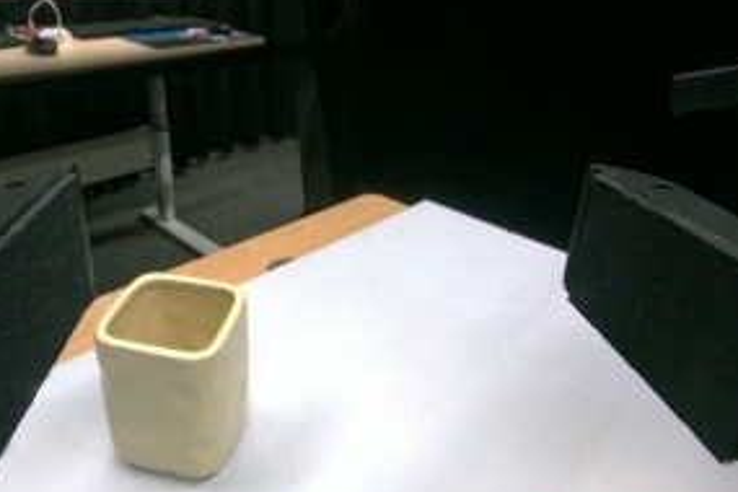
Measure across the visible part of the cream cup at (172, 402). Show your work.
True span ≈ 12.9 cm
Endpoints: (172, 273), (172, 475)
Span in the image = 475 - 273 = 202 px
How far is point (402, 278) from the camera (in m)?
0.601
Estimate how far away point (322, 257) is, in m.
0.639
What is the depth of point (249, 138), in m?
2.744
